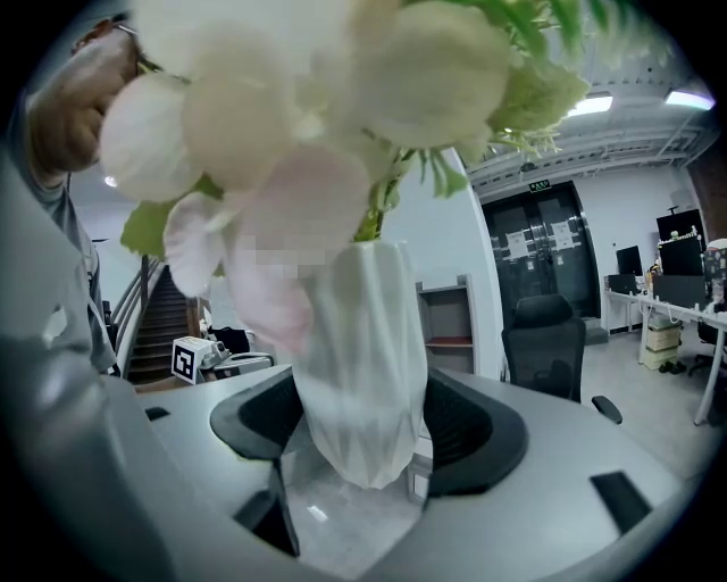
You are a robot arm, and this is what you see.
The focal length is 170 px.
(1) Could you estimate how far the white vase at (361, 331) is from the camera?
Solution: approx. 7.8 cm
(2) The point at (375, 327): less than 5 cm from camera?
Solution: no
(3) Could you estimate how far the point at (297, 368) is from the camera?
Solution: approx. 8.3 cm
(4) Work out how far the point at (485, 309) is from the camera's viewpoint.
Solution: approx. 74.5 cm
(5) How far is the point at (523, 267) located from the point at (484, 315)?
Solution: approx. 280.4 cm
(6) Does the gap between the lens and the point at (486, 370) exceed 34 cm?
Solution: yes
